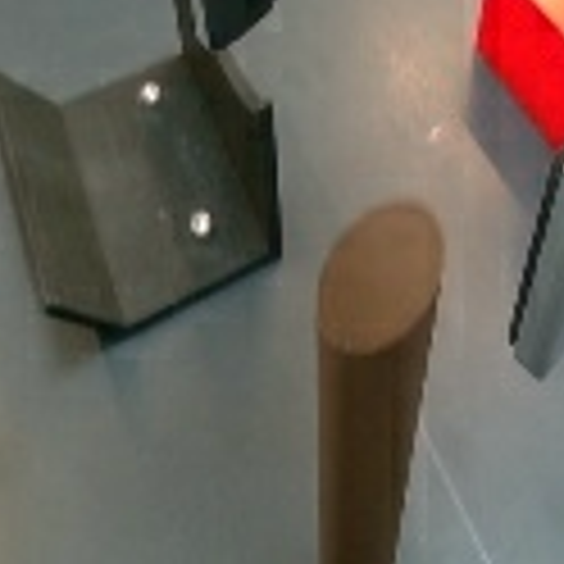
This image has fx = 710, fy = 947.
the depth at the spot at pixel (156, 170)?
36.2 centimeters

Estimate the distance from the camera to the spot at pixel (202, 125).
37.4 centimeters

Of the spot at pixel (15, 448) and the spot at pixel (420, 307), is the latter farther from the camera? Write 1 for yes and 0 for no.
0

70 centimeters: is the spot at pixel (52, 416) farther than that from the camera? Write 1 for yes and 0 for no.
0

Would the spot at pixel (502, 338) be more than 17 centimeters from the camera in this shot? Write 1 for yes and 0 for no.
1

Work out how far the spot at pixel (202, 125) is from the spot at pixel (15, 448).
15.0 centimeters

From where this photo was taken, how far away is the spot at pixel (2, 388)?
31.8 centimeters

